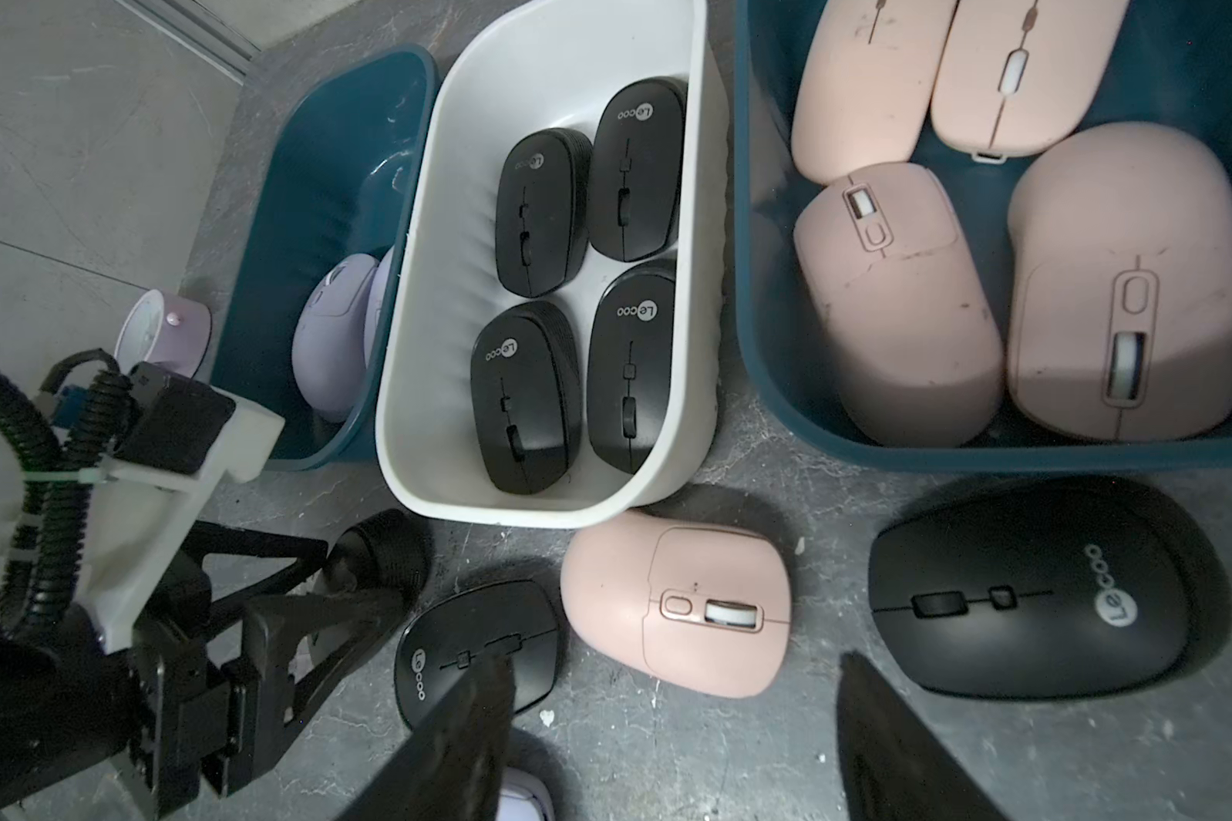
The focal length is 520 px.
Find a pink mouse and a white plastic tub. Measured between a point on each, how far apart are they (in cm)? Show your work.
Pink mouse: at (677, 598), depth ≈ 19.7 cm
White plastic tub: at (615, 29), depth ≈ 26.7 cm
Gap in the image plane ≈ 24.8 cm
Depth gap = 26.7 − 19.7 = 7.0 cm
Straight-line distance = √(gap in the image plane² + depth gap²) = √(24.8² + 7.0²) = 25.8 cm
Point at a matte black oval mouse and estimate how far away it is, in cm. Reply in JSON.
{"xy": [1031, 588], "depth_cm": 15.6}
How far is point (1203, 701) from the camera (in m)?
0.156
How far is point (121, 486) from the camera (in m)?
0.198
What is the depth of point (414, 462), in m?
0.248
